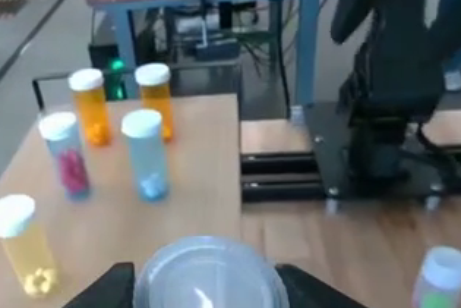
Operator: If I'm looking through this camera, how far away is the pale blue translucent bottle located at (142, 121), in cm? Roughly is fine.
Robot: 31 centimetres.
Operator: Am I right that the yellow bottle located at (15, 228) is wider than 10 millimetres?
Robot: Yes.
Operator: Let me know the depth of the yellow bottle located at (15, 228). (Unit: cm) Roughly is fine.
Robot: 25 centimetres.
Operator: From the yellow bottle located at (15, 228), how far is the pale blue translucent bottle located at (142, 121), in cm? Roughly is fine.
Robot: 11 centimetres.
